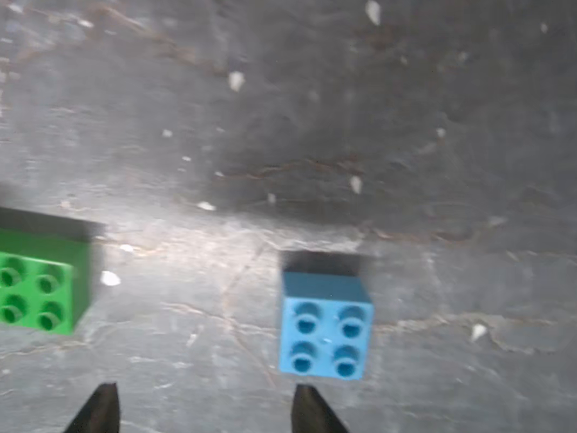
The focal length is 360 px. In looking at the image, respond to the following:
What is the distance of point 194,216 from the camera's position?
147mm

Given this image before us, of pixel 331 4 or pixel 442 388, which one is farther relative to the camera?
pixel 442 388

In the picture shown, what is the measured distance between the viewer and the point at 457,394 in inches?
7.29

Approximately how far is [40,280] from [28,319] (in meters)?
0.020

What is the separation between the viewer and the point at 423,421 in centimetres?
18.9

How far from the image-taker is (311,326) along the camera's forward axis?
0.471 feet

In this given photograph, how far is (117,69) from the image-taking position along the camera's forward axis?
125 millimetres

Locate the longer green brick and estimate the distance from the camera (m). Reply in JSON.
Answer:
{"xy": [25, 284], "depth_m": 0.130}

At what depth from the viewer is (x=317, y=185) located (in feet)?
0.484

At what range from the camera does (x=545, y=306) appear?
0.173 m

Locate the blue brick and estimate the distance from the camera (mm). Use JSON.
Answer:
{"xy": [327, 323], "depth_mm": 145}

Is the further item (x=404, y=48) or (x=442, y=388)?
(x=442, y=388)

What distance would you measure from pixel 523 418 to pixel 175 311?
160mm

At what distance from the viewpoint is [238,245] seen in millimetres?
153

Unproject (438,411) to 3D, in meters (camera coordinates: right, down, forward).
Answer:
(0.064, 0.081, 0.187)

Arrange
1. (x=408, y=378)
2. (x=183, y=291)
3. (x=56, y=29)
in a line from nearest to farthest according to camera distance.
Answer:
(x=56, y=29), (x=183, y=291), (x=408, y=378)

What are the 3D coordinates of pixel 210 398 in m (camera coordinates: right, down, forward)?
(-0.039, 0.082, 0.177)

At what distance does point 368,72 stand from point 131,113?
3.51 inches

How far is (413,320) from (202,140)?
114mm
